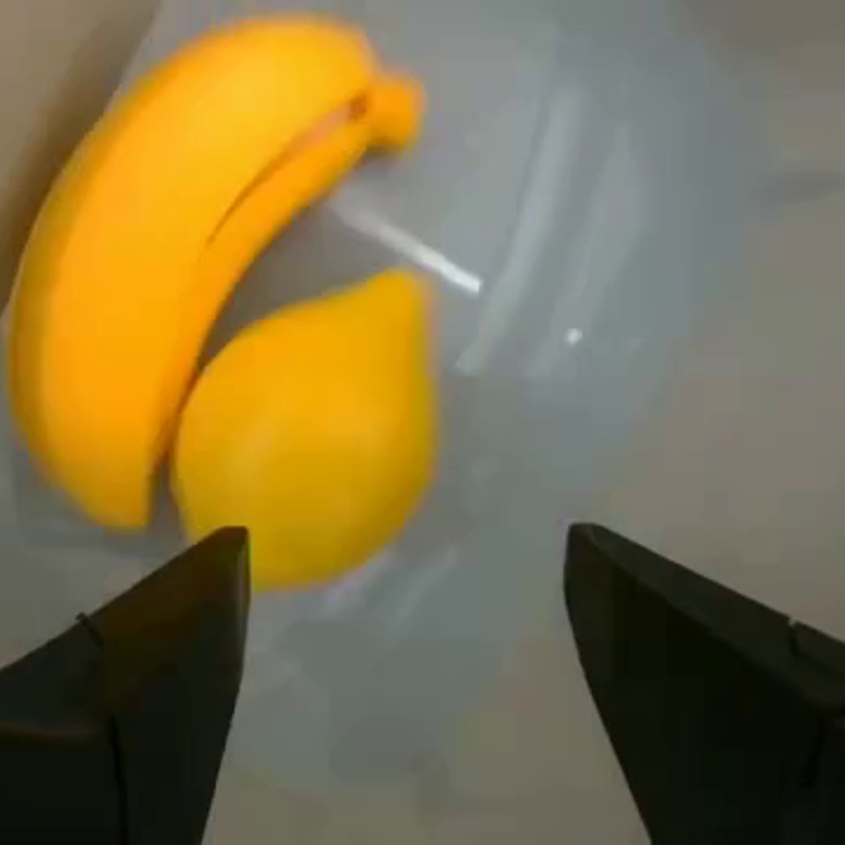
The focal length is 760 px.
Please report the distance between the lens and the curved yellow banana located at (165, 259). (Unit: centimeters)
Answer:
The camera is 11.3cm from the curved yellow banana located at (165, 259).
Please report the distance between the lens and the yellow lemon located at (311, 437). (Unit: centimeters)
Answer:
The camera is 11.5cm from the yellow lemon located at (311, 437).
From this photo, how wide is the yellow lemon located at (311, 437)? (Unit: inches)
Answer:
1.7in
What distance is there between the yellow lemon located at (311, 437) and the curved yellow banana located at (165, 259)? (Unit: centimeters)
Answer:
3.4cm
